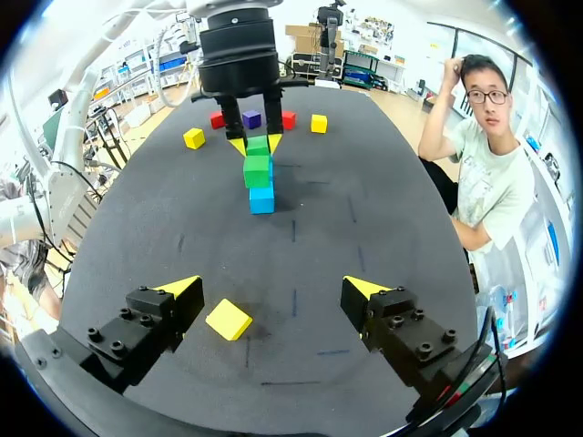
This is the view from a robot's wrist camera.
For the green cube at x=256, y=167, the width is 1.2 inches.
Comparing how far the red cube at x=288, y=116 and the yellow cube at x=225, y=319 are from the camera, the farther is the red cube.
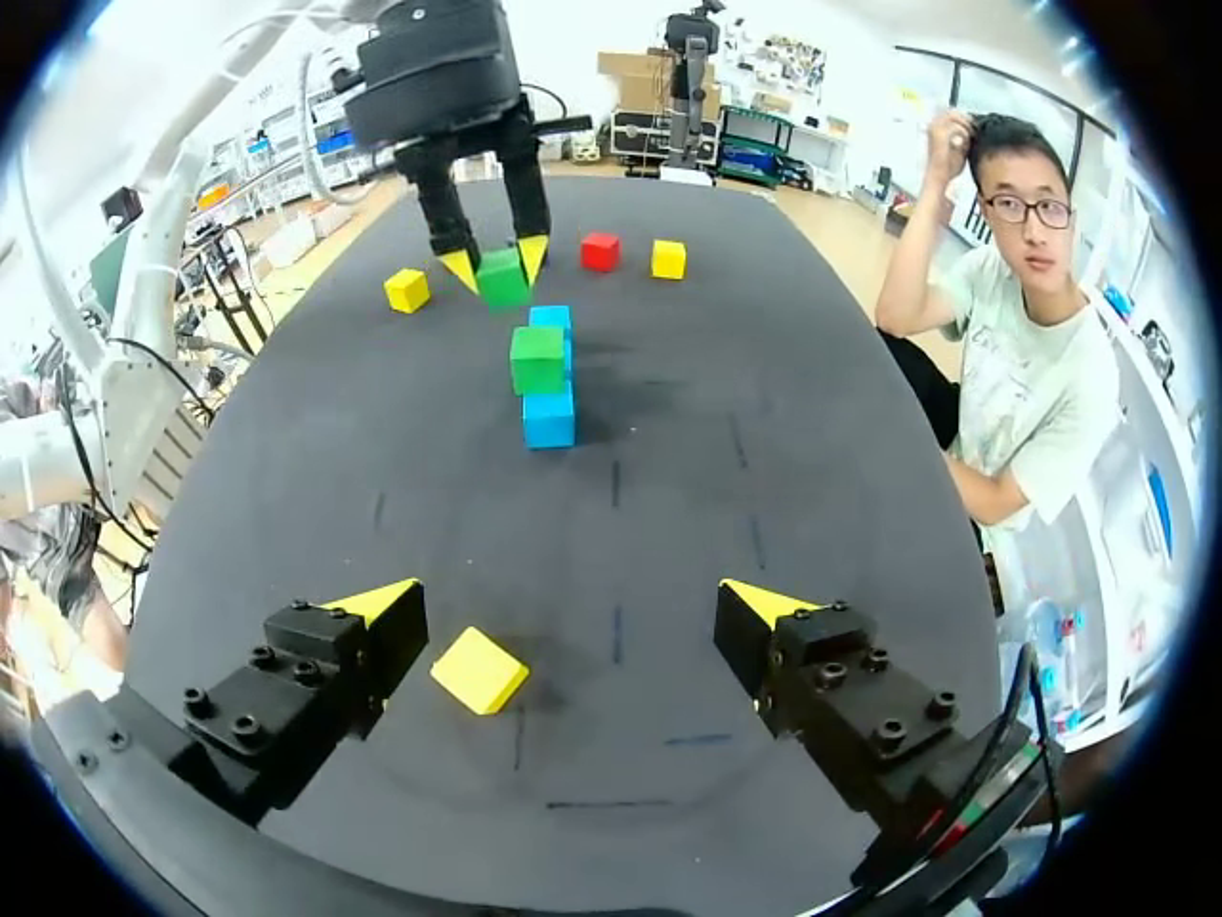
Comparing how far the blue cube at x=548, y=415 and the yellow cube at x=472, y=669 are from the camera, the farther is the blue cube.
